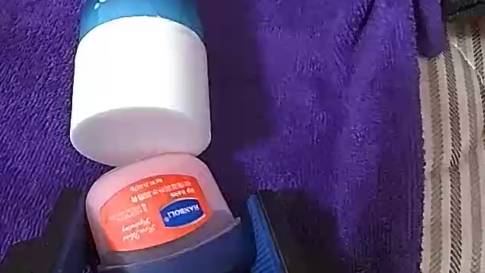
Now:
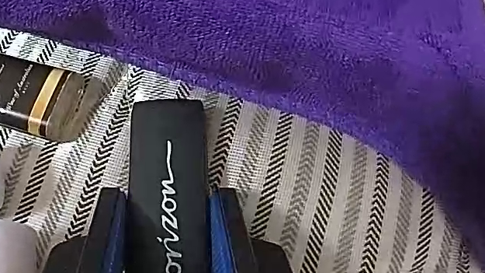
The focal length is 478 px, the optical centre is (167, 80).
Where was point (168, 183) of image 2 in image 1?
out of view
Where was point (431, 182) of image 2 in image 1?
out of view
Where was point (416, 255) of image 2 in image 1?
out of view
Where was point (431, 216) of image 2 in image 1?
out of view
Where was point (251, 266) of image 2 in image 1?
on the gripper
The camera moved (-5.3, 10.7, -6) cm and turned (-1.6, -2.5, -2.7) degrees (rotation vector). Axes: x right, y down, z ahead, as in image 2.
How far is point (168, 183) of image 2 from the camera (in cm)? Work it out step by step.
Match in image 1: out of view, so can't triangulate
Estimated depth ≈ 12.0 cm
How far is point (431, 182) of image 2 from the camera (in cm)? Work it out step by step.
Match in image 1: out of view, so can't triangulate
Estimated depth ≈ 12.0 cm
